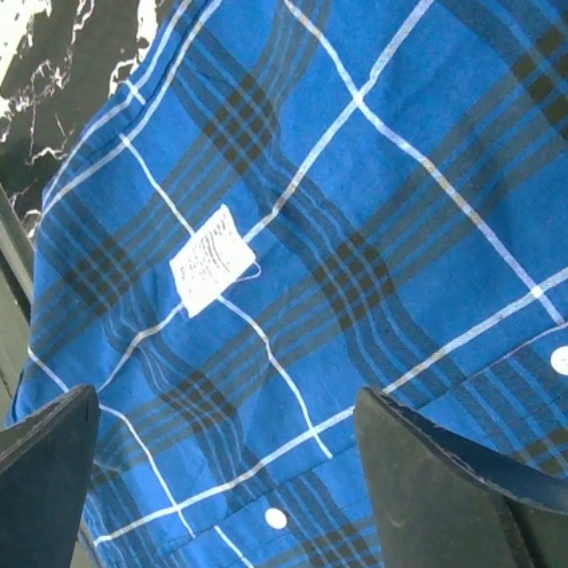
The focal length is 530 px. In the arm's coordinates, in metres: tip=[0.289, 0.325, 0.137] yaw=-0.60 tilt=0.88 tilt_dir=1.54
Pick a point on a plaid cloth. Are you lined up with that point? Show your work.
Plaid cloth: at (429, 167)
Going straight down, the gripper lands at: (365, 332)
Error right in the image: about 0.029 m
Error up in the image: about 0.072 m
Image right, in the arm's axes = (cos(yaw), sin(yaw)) = (cos(-0.60), sin(-0.60)) = (0.825, -0.565)
Image up, in the arm's axes = (-sin(yaw), cos(yaw)) = (0.565, 0.825)
Move = error right * image right + error up * image up = 0.029 * (0.825, -0.565) + 0.072 * (0.565, 0.825) = (0.065, 0.043) m
Goal = tip + move = (0.289, 0.325) + (0.065, 0.043) = (0.354, 0.368) m
Length of the move = sqrt(0.065^2 + 0.043^2) = 0.078 m
Lined up (within 0.02 m)? 0.078 >= 0.02, so no
